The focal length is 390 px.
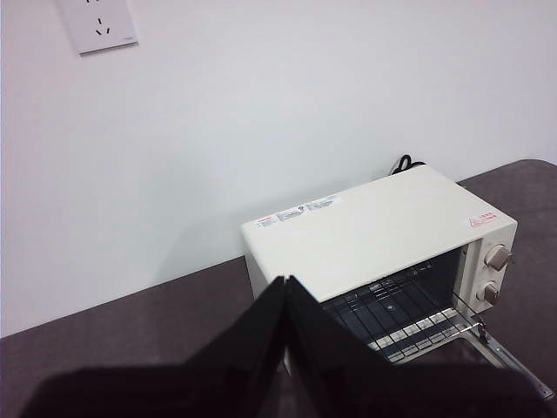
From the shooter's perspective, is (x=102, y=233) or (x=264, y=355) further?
(x=102, y=233)

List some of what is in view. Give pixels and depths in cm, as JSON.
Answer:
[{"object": "oven", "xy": [374, 230], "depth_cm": 58.7}]

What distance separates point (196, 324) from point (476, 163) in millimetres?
807

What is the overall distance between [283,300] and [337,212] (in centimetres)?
53.4

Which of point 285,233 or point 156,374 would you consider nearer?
point 156,374

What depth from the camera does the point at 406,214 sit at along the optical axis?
24.02 inches

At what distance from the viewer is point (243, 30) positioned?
667mm

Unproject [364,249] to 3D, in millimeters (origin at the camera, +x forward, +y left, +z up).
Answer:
(554, -111, -56)

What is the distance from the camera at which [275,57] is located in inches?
27.95

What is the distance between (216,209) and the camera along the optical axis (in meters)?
0.82

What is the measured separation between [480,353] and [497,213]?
0.677 feet

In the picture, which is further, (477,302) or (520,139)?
(520,139)

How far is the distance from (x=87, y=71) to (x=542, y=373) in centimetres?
82.4

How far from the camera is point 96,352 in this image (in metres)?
0.72

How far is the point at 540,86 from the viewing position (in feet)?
3.24

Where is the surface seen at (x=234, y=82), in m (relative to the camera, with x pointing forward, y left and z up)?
(0.704, 0.090, 0.227)

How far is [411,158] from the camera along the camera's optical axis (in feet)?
3.11

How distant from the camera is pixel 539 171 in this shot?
1.04m
